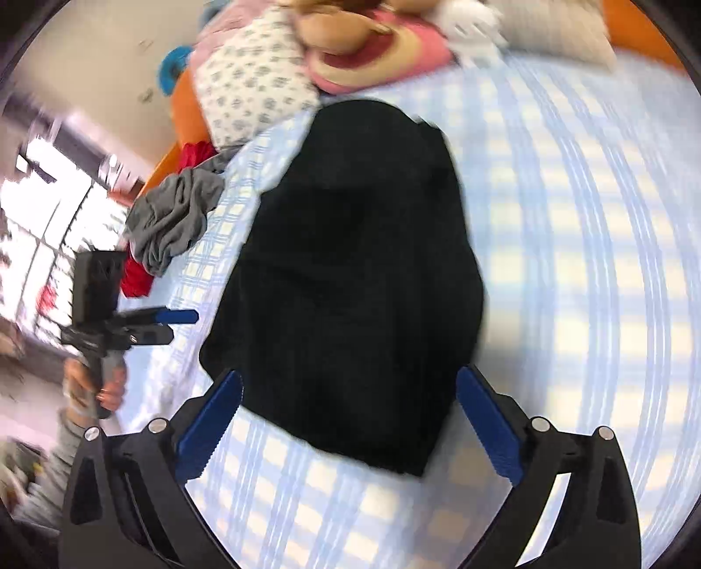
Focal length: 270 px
If I'm looking through this camera, how far away is point (308,461)? Answer in a sentence. -> The depth is 8.0 inches.
How far is point (346,286) away from point (425,382)? Tell me briefly. -> 3.8 inches or so.
Which would the camera see as farther away: point (476,141) or point (316,65)? Answer in a sentence. -> The more distant is point (316,65).
How far would I have to move to get from point (557,293) to point (316,65) in a straight line? Answer in a sentence. -> The distance is about 25.7 inches.
Estimate how far point (380,327) lies from point (476,141) in the physical scene. Tell me briefly. -> 9.8 inches
I'm checking: point (425,382) further than 10 inches from the camera? -> No
So how far away from us is point (380,327) in this picture? Answer in a sentence. -> I'd say 7.3 inches.
distance from camera to point (346,286)? Tell me briefly. -> Estimated at 8.4 inches.
